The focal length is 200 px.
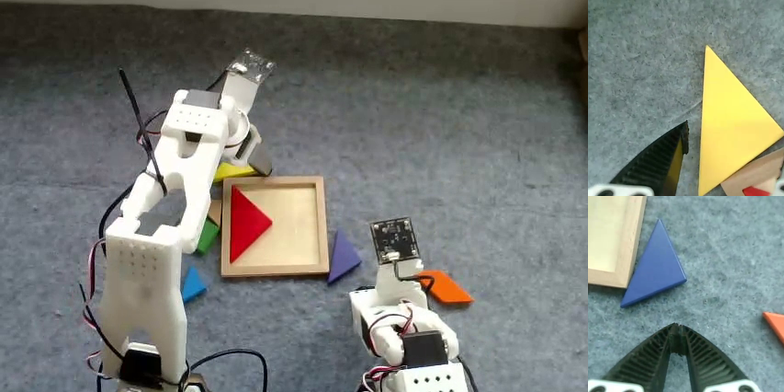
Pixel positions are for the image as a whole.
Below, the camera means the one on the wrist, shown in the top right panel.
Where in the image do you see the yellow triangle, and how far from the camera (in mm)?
(729, 125), 118 mm

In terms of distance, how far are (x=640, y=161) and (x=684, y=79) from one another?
5.5cm

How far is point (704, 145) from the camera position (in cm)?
12.4

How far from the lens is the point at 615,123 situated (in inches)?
5.43

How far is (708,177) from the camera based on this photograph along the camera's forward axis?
0.125m

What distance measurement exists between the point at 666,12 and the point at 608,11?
0.118ft

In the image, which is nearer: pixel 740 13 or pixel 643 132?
pixel 740 13

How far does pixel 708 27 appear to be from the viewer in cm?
11.6

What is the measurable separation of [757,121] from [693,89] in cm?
4.3

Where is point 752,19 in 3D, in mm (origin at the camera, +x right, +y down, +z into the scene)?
(38, -44, 112)

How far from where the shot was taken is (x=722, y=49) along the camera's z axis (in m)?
0.117

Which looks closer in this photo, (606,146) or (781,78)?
(781,78)

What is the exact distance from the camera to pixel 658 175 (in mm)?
86

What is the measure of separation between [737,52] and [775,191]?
7.6 cm

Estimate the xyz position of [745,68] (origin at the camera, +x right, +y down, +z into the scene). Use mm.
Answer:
(35, -18, 117)

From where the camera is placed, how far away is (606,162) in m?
0.145

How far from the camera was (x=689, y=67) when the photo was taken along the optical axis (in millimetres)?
123
